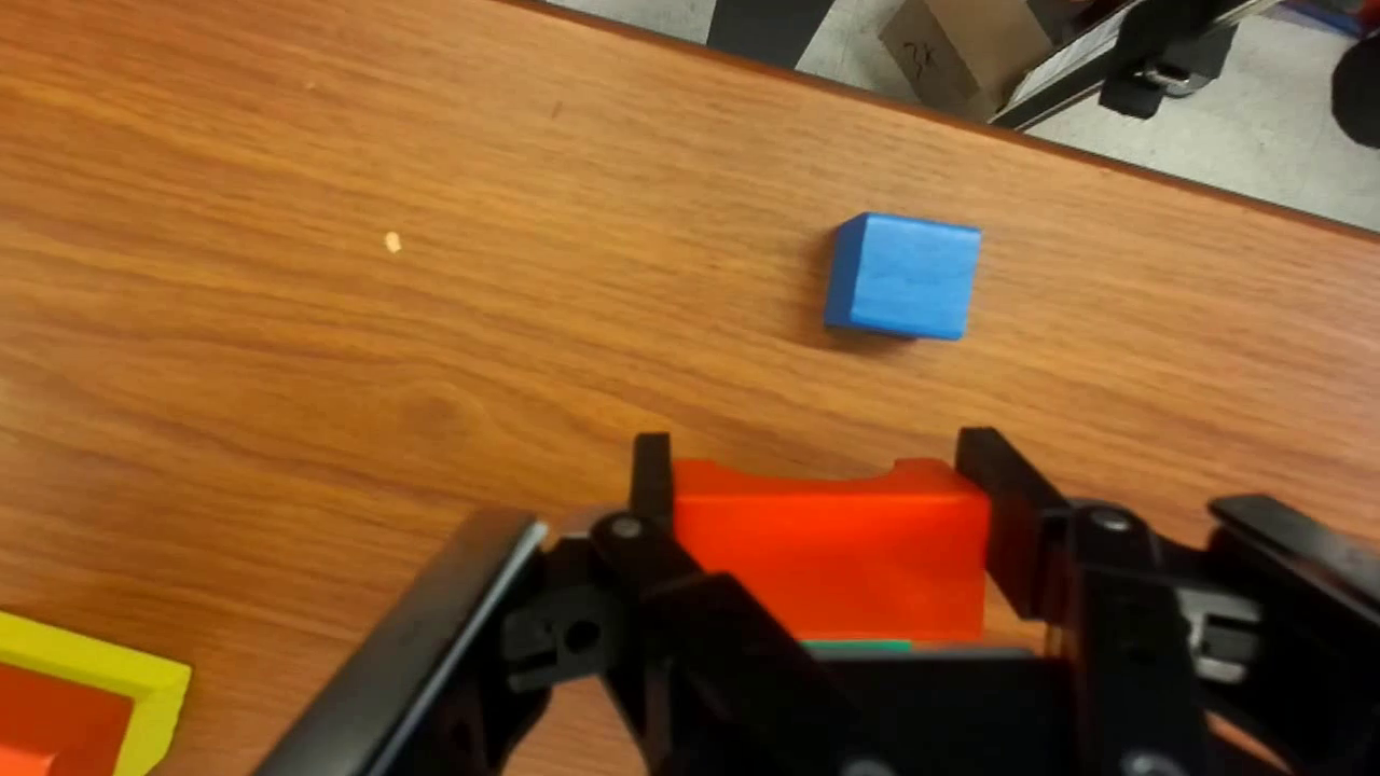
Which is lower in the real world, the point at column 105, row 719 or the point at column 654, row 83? It's the point at column 654, row 83.
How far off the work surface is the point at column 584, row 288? Its height is 0.0 centimeters.
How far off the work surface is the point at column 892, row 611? Its height is 9.6 centimeters.
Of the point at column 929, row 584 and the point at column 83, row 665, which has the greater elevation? It's the point at column 929, row 584.
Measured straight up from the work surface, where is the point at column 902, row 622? It's 9.6 centimeters up.
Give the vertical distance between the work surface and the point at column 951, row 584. It's 9.7 centimeters up.
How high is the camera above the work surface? The camera is at 24.1 centimeters.
